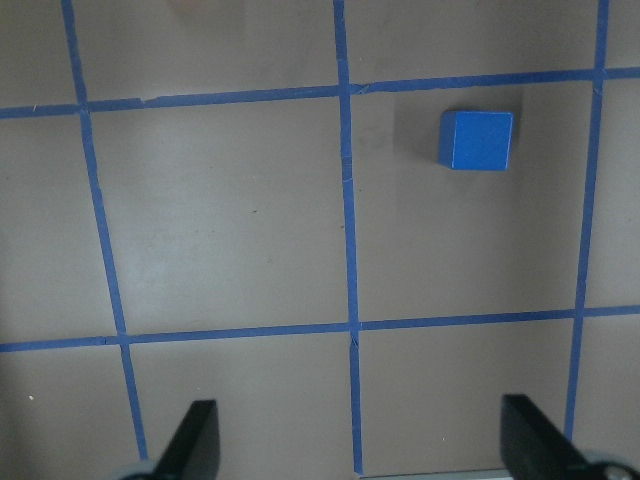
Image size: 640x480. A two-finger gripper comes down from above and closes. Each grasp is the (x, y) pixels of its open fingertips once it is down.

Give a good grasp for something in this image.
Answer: [[458, 187], [481, 90]]

